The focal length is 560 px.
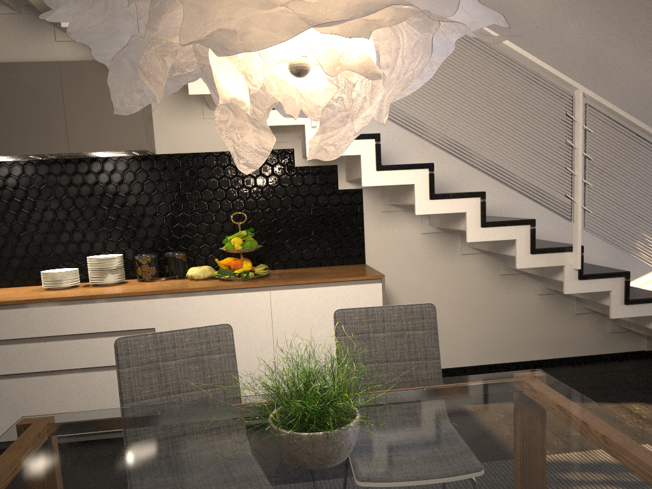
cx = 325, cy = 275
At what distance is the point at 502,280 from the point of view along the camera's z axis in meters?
4.18

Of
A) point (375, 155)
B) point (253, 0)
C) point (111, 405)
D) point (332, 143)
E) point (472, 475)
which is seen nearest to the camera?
point (253, 0)

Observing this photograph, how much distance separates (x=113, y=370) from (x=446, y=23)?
2824 millimetres

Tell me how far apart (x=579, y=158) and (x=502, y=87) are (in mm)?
593

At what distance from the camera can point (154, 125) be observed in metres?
3.74

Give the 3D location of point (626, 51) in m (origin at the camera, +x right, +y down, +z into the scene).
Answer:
(2.17, -1.62, 4.07)

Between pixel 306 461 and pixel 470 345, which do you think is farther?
pixel 470 345

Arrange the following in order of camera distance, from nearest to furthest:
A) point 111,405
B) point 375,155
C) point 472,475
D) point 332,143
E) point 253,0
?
point 253,0 < point 472,475 < point 332,143 < point 375,155 < point 111,405

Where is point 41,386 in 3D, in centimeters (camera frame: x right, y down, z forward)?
(-165, 65, 327)

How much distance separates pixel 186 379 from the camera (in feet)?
6.83

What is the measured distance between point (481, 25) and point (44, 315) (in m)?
2.90

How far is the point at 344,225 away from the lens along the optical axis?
396 cm

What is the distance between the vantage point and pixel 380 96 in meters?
1.34

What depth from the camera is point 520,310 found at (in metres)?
4.23

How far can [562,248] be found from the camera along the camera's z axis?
10.6 feet

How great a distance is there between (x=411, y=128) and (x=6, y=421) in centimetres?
284

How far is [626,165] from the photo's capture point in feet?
10.4

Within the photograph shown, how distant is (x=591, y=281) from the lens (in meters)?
3.30

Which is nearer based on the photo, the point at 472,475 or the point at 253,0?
the point at 253,0

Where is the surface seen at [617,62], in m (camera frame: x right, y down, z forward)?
(2.10, -1.54, 4.07)

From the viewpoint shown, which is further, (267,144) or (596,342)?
(596,342)

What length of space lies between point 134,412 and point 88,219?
7.51 ft

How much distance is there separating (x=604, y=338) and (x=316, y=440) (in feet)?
12.2
